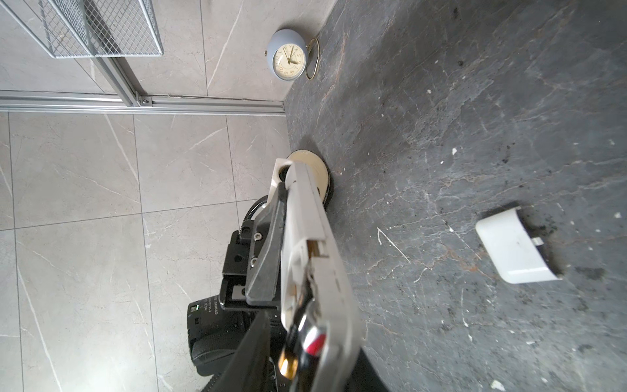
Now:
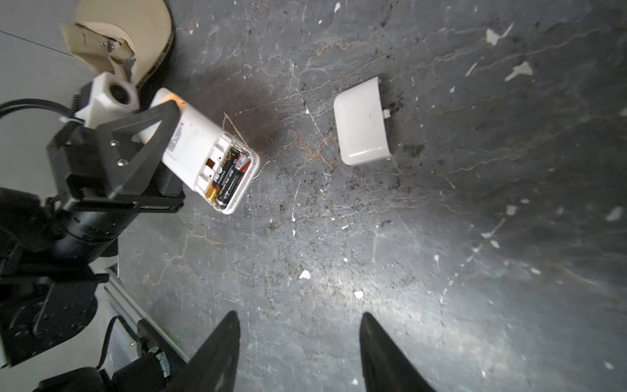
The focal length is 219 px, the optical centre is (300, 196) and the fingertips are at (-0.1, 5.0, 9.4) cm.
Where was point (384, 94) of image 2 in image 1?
[529, 218]
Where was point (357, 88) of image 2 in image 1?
[495, 218]
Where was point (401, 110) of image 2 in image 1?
[557, 233]
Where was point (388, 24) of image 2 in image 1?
[510, 161]
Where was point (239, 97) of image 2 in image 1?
[387, 217]
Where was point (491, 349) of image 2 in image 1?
out of view
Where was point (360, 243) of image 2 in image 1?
[557, 364]
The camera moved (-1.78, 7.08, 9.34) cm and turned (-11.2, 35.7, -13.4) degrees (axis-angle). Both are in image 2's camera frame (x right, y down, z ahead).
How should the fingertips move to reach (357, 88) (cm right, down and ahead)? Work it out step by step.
Same point in image 1: (495, 218)
Lens distortion: small, but non-square pixels can throw off triangulation
Estimated depth ~ 16.2 cm
Right of the camera ~ 4.2 cm
Down from the camera ~ -7.5 cm
From the fingertips = (right, down, depth) - fingertips = (4.2, -7.5, 16.2) - (-0.1, 5.0, 9.4) = (4.3, -12.5, 6.8) cm
If I closed now, would that point be between the fingertips? no
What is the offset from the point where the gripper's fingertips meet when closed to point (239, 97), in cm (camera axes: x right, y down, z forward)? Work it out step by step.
Same point in image 1: (387, 217)
Lens distortion: small, but non-square pixels can throw off triangulation
Estimated depth ~ 24.5 cm
Right of the camera ~ -6.7 cm
Down from the camera ~ -10.4 cm
From the fingertips = (right, down, depth) - fingertips = (-6.7, -10.4, 24.5) - (-0.1, 5.0, 9.4) = (-6.6, -15.4, 15.1) cm
If I closed now, would that point be between the fingertips? no
